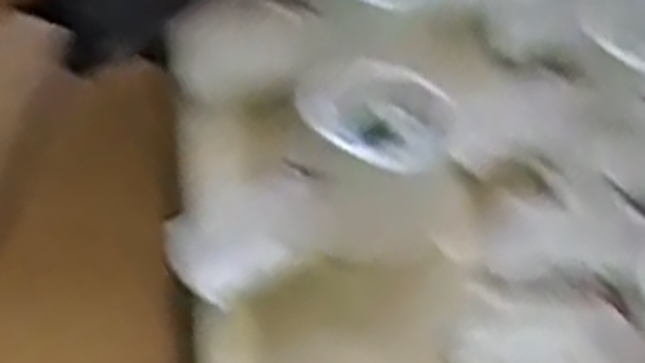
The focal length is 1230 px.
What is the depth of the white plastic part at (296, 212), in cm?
46.8
